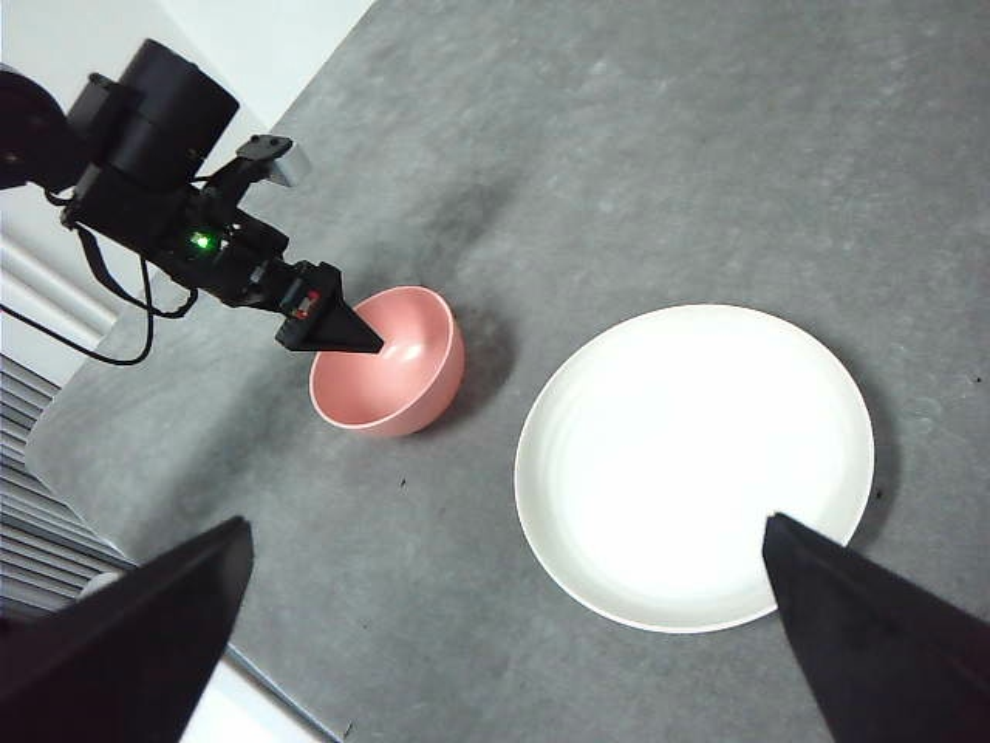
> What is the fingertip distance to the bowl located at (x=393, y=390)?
Around 16.6 inches
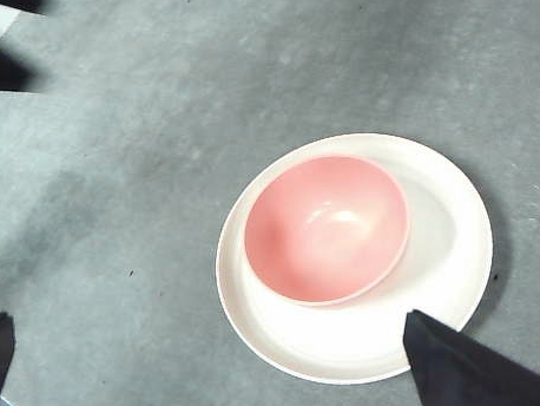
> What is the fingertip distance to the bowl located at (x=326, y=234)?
Around 12.6 inches
